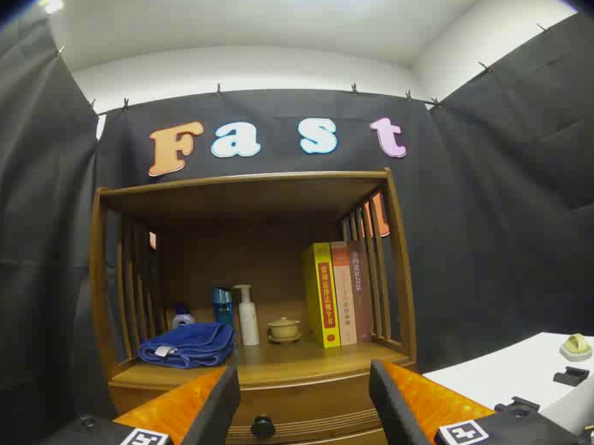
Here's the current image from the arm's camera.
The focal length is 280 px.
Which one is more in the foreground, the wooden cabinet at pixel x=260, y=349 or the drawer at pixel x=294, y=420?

Of the drawer at pixel x=294, y=420 and the wooden cabinet at pixel x=260, y=349, the one nearer the lens is the drawer.

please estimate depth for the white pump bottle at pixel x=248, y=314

From where the picture was taken, the white pump bottle at pixel x=248, y=314 is about 745 millimeters away.

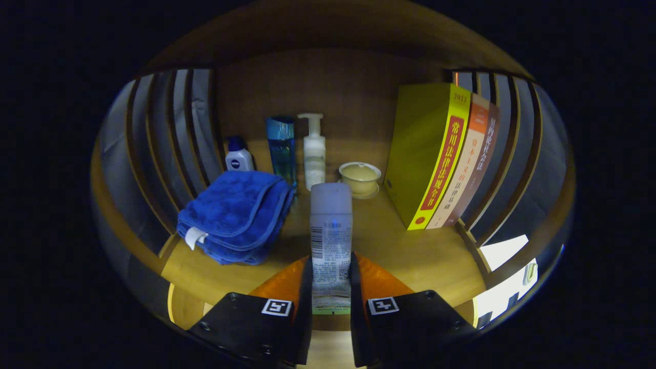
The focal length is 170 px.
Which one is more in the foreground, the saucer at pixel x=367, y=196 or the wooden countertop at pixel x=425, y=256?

Of the wooden countertop at pixel x=425, y=256 and the saucer at pixel x=367, y=196, the one nearer the lens is the wooden countertop.

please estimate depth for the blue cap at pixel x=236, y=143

From where the picture was taken, the blue cap at pixel x=236, y=143 is about 315 millimeters away.

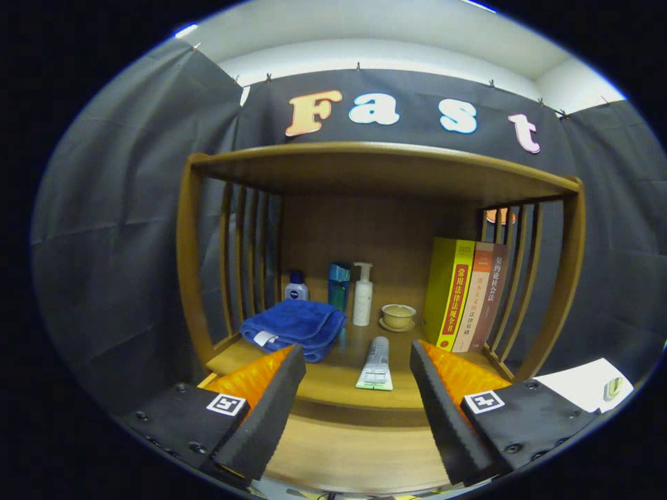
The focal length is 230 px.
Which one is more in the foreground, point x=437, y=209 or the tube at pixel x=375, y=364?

Of the tube at pixel x=375, y=364 and point x=437, y=209, the one nearer the lens is the tube at pixel x=375, y=364.

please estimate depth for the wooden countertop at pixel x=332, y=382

From where the picture was taken, the wooden countertop at pixel x=332, y=382 is about 318 millimeters away.

